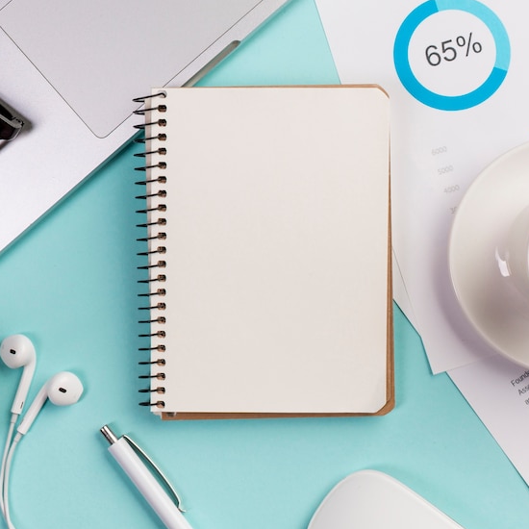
In this image, is the spiral notebook narrower than 5 cm?
A: Yes B: No
Answer: B
Could you estimate how far the white earphone cable located at (x=4, y=462) is from the camera?
A: 46 cm B: 81 cm
Answer: A
need distance the white earphone cable located at (x=4, y=462) to the pen clip located at (x=156, y=472)
A: 7 cm B: 12 cm
Answer: A
How long is the black spiral binding please?
A: 9 cm B: 14 cm C: 5 cm
Answer: B
In this picture, how far from the camera is the black spiral binding?
A: 29 cm B: 44 cm
Answer: B
